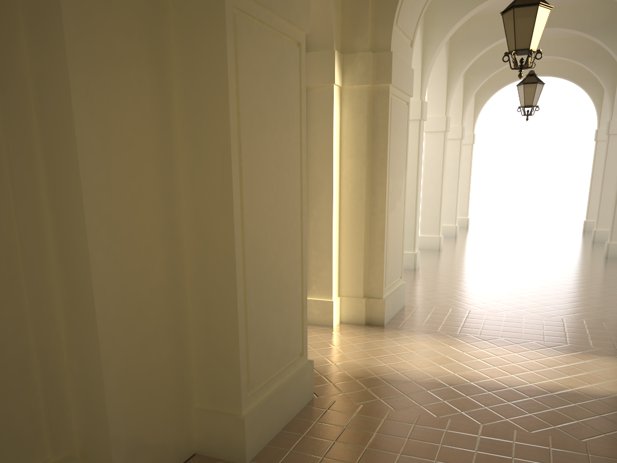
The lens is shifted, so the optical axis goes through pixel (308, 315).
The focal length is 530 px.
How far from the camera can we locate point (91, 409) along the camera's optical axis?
11.7ft

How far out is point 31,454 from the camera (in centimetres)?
340

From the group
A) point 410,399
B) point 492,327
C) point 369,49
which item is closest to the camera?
point 410,399

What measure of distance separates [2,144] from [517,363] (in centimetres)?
595

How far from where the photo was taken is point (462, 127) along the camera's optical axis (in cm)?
1913

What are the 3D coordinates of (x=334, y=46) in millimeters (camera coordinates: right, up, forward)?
(365, 3745, 7351)

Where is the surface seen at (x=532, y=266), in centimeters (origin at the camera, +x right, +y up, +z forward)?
(584, 129, 1372)

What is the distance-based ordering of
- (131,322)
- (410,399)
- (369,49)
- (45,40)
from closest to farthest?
1. (45,40)
2. (131,322)
3. (410,399)
4. (369,49)

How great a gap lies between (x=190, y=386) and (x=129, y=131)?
2.03 metres

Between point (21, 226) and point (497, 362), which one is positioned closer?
point (21, 226)

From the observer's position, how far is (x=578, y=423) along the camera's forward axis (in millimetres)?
5087

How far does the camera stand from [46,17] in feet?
9.69

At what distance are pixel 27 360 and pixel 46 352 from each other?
4.9 inches

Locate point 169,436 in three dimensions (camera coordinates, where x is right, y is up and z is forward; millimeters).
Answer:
(-1107, -964, 4204)

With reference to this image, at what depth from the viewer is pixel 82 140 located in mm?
3122

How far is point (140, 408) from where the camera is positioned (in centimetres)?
384

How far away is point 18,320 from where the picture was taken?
10.6 ft

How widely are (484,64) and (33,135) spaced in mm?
18758

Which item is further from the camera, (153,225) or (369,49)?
(369,49)

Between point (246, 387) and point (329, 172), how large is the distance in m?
4.44

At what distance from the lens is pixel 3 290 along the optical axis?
123 inches

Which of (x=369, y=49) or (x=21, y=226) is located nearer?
(x=21, y=226)

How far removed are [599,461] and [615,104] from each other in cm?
1688
